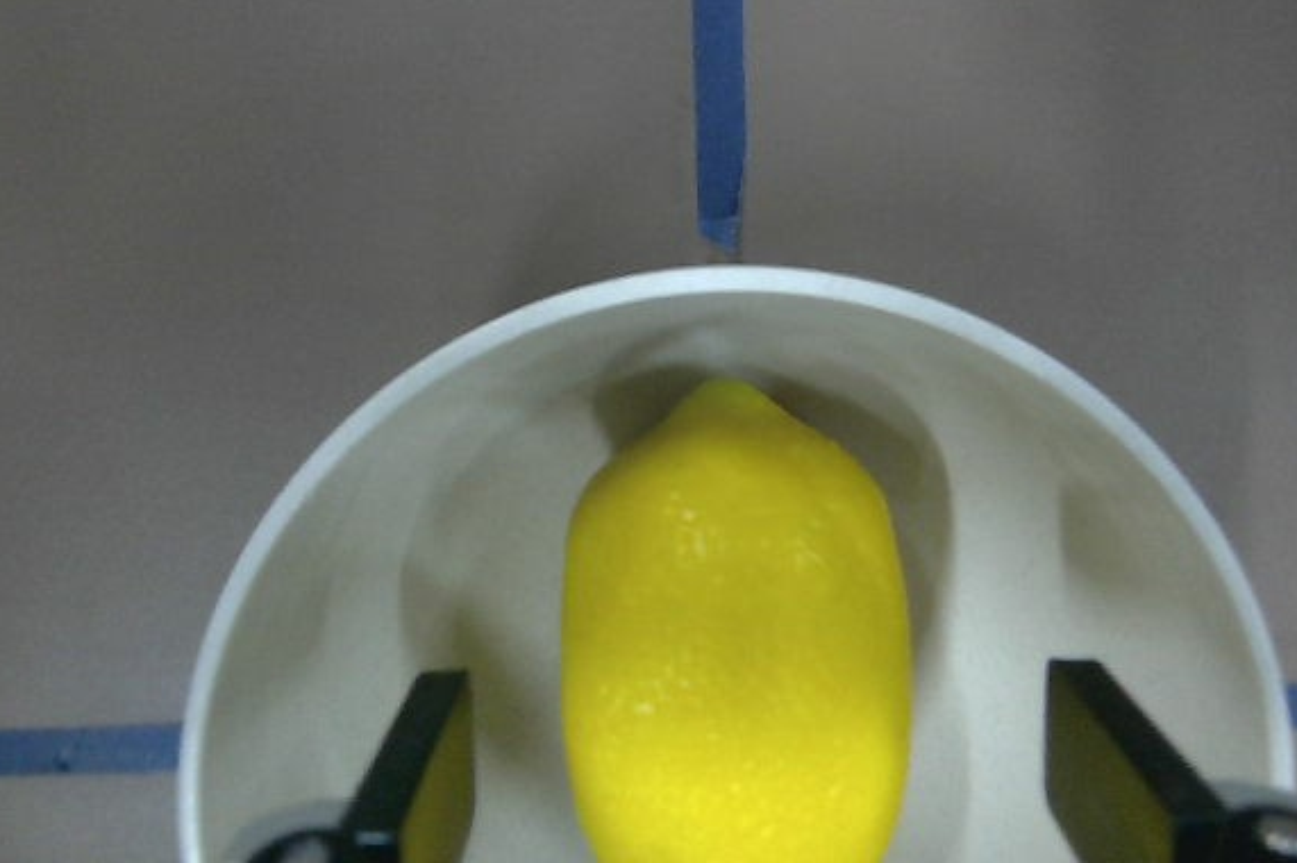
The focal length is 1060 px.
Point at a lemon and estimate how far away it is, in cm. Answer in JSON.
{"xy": [739, 680], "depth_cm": 15.9}
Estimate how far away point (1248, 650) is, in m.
0.150
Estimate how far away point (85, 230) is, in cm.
21.0
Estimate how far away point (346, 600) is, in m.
0.178
